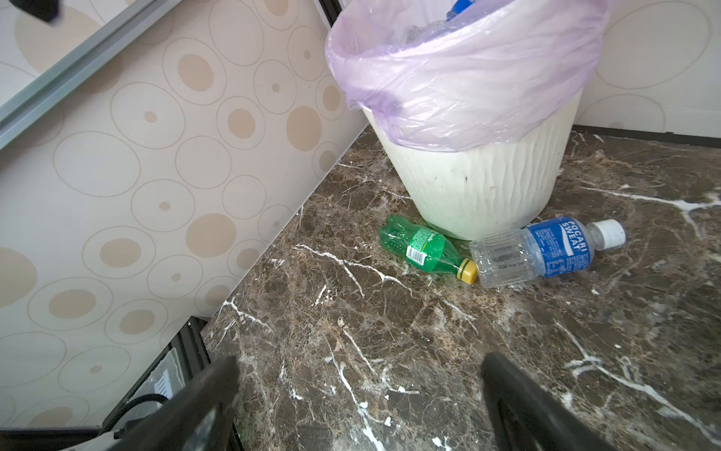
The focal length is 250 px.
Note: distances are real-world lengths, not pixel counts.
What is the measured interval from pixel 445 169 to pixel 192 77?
497 mm

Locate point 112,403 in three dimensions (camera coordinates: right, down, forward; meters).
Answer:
(-0.557, 0.378, 0.563)

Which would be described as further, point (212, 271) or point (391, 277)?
point (212, 271)

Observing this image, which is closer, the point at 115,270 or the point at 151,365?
the point at 115,270

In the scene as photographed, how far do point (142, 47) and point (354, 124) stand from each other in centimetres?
48.5

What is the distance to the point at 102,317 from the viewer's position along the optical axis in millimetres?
501

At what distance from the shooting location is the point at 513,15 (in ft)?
0.520

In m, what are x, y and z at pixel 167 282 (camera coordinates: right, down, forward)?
(-0.427, 0.123, 0.557)

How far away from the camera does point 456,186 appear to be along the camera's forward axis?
30.0 cm

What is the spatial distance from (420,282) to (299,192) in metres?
0.437

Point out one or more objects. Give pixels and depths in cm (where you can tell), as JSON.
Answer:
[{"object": "green yellow-capped bottle", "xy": [425, 245], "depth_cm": 37.0}, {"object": "clear blue-labelled bottle", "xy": [538, 250]}]

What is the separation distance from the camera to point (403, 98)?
0.662 feet

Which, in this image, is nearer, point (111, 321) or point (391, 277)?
point (391, 277)

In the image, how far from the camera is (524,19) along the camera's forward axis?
0.527 ft

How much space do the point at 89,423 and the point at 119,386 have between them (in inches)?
3.32

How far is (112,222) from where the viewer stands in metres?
0.464

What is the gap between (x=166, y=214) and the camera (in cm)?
51.6

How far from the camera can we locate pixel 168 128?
1.555 ft
